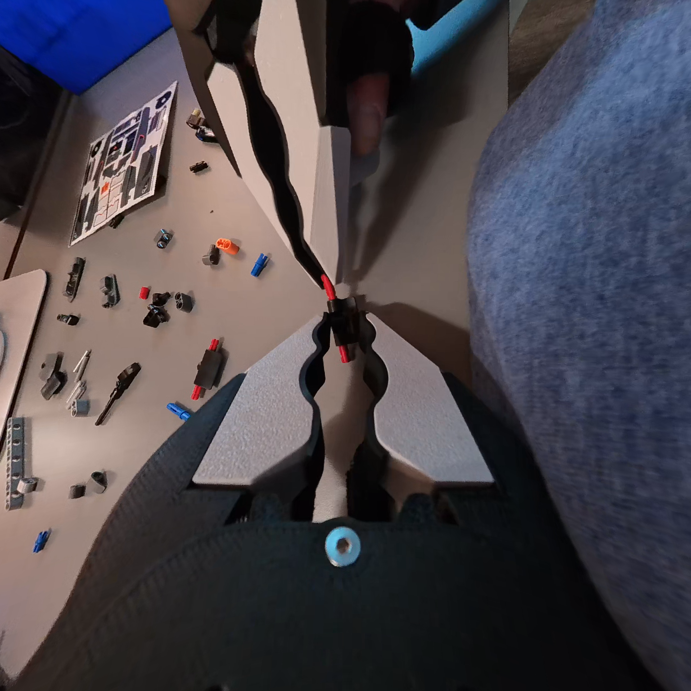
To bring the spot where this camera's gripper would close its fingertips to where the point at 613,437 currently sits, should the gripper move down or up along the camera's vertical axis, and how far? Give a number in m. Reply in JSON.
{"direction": "down", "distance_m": 0.030}

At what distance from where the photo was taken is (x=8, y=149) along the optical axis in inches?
16.15

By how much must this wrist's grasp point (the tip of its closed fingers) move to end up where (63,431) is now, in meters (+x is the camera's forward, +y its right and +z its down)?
(0.100, -0.245, 0.090)

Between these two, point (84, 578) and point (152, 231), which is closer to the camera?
point (84, 578)

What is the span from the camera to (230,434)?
74 mm

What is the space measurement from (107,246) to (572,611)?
1.295 ft

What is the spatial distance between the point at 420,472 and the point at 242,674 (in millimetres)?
43

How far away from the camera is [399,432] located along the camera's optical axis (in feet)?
0.243

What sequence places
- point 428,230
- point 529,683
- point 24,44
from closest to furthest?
1. point 529,683
2. point 428,230
3. point 24,44

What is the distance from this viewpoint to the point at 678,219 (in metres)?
0.043

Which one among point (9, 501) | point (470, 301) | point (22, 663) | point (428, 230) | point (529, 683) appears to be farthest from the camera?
point (9, 501)

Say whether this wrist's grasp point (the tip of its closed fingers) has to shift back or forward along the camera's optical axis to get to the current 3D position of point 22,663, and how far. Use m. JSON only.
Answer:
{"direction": "forward", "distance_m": 0.056}

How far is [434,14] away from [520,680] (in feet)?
0.770

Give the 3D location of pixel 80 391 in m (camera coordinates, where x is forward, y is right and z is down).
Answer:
(0.248, -0.227, 0.039)

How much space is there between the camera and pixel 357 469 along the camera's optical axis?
139 mm

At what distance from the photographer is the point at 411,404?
8.2 centimetres

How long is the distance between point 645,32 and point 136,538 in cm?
13.4

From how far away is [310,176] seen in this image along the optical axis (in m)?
0.115

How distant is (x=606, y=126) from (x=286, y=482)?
0.327ft

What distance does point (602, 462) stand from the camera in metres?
0.046

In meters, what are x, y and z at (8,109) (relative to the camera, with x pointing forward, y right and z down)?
(0.411, -0.478, -0.334)

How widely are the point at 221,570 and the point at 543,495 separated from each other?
63 mm

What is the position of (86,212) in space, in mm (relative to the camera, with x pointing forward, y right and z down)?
(323, -288, -148)

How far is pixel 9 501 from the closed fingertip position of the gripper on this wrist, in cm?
33.6

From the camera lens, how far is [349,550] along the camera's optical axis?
2.03 inches

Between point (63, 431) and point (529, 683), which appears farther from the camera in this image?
point (63, 431)

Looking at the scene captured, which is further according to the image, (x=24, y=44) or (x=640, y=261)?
(x=24, y=44)
